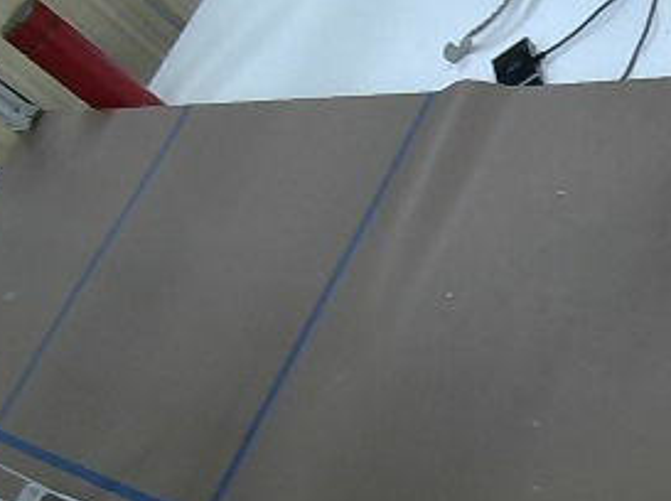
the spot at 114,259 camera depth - 1.204 m
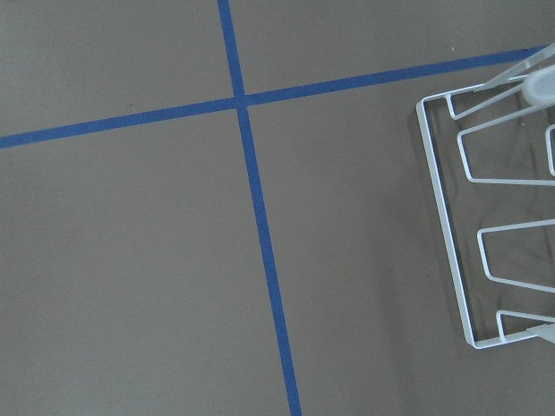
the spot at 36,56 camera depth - 0.375 m
